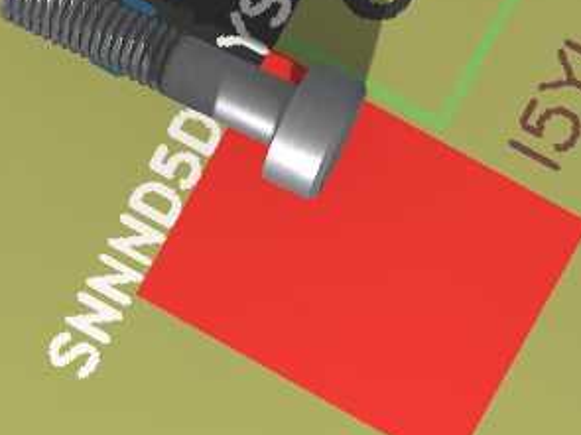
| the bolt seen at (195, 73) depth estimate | 125 millimeters |
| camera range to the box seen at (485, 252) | 134 millimeters |
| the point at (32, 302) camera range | 139 millimeters |
